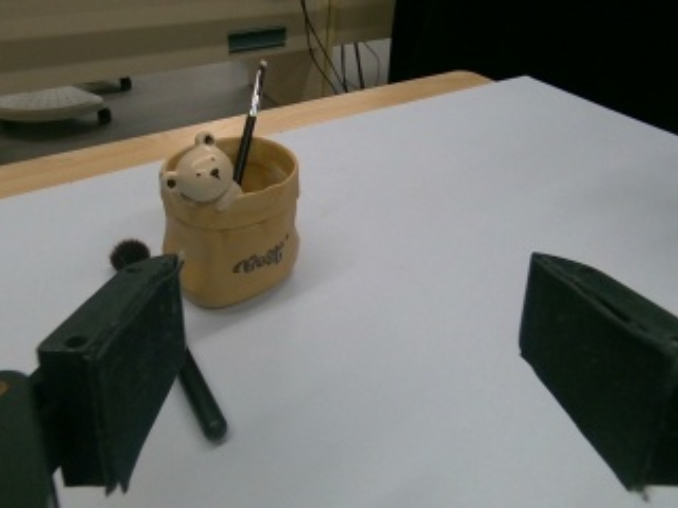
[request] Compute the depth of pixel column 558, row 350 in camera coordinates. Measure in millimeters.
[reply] 91
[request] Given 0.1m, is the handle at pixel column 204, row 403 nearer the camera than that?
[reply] No
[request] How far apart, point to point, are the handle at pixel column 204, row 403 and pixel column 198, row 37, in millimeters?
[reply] 1426
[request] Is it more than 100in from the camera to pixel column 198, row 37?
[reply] No
